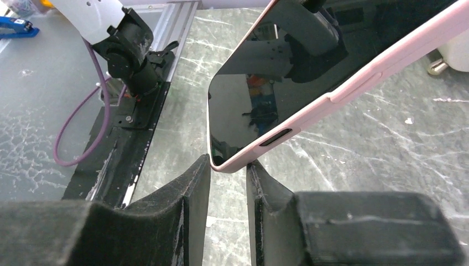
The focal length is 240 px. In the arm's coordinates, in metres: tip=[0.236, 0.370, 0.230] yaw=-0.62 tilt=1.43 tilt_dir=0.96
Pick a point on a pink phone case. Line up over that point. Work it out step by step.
Pink phone case: at (448, 24)
Spot straight below the gripper: (229, 162)
Gap right in the picture ≈ 0.074 m
Gap up in the picture ≈ -0.005 m (measured parallel to the ground, though from here the point appears above the landing spot)
Picture right, in the arm's axes = (cos(yaw), sin(yaw)) = (cos(-0.62), sin(-0.62)) = (0.814, -0.581)
Picture up, in the arm's axes = (-sin(yaw), cos(yaw)) = (0.581, 0.814)
Move = gap right * picture right + gap up * picture up = 0.074 * (0.814, -0.581) + (-0.005) * (0.581, 0.814) = (0.057, -0.047) m
Target = tip + move = (0.236, 0.370) + (0.057, -0.047) = (0.293, 0.323) m
Length of the move = sqrt(0.057^2 + (-0.047)^2) = 0.074 m
Lined up to begin with (within 0.02 m)? 0.074 >= 0.02, so no
